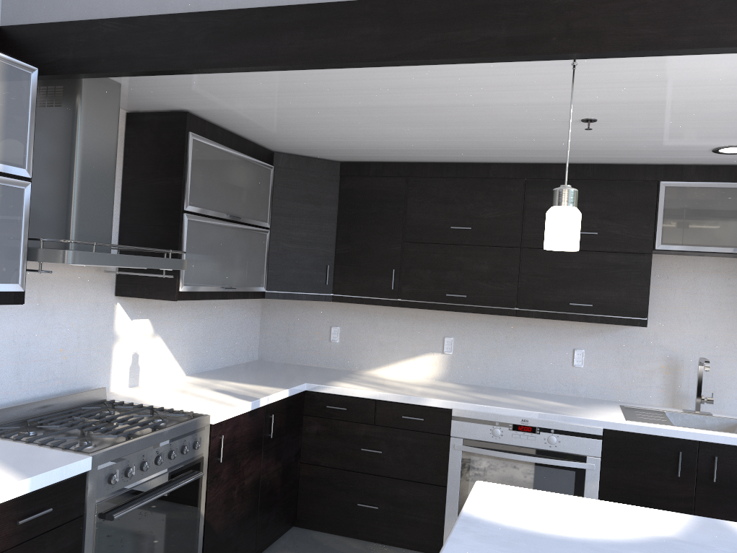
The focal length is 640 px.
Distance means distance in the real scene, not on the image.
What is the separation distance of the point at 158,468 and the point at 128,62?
1514 millimetres

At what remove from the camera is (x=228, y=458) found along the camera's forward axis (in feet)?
9.86

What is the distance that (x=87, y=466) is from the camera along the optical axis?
210cm

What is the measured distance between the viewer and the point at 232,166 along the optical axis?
3480 millimetres

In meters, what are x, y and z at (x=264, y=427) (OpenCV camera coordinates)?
(-0.55, 0.79, 3.35)

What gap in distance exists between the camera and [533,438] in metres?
3.39

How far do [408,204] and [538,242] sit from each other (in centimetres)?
82

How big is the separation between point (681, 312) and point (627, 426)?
37.1 inches

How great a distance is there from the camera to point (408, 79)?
238cm

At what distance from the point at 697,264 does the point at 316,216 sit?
2.32 meters

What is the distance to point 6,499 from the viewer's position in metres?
1.80

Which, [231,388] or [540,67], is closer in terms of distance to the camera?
[540,67]

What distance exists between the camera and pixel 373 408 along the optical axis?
146 inches

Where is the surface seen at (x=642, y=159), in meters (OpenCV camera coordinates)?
(1.50, -0.64, 3.51)

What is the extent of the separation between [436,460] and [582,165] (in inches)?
74.0

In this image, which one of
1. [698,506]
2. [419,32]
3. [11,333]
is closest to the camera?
[419,32]

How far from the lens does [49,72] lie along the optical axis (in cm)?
234

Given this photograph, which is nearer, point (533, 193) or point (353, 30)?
point (353, 30)

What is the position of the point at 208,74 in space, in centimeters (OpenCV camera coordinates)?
(-62, -78, 249)

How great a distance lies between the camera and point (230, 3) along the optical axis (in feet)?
7.06

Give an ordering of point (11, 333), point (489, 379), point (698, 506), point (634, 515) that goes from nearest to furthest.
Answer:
point (634, 515), point (11, 333), point (698, 506), point (489, 379)

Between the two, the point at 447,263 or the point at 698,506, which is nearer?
the point at 698,506

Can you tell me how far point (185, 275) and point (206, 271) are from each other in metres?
0.19
